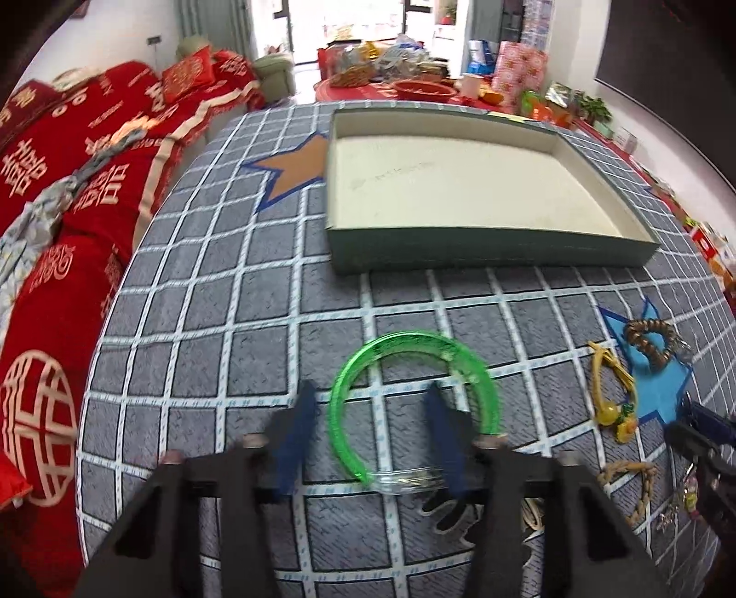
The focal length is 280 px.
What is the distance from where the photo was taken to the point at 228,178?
235 mm

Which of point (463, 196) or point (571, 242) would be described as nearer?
point (571, 242)

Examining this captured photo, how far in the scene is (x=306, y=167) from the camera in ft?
0.773

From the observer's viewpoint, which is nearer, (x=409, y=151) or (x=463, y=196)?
(x=463, y=196)

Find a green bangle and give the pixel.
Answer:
[414,400]

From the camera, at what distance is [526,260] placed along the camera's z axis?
164 mm

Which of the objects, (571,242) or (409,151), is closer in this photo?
(571,242)

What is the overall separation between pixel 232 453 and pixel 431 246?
13.3 cm

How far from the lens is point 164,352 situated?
0.454 feet

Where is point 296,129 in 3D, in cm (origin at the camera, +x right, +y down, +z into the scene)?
(-9.4, -23.5, 29.6)

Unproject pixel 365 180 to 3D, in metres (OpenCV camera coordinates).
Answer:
(-0.005, -0.111, 0.216)

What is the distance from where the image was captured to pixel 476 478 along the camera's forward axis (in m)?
0.066

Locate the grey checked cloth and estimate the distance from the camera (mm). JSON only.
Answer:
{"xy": [221, 322], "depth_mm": 148}

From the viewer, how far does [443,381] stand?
131mm

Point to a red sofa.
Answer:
[83,222]

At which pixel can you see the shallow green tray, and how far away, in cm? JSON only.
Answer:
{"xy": [483, 249], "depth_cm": 15.2}

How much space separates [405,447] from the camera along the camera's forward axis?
4.51 inches

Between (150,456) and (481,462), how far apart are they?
16.0 cm

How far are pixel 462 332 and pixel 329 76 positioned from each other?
1.285m

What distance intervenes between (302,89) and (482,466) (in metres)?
3.375

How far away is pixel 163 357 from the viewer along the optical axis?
137 mm
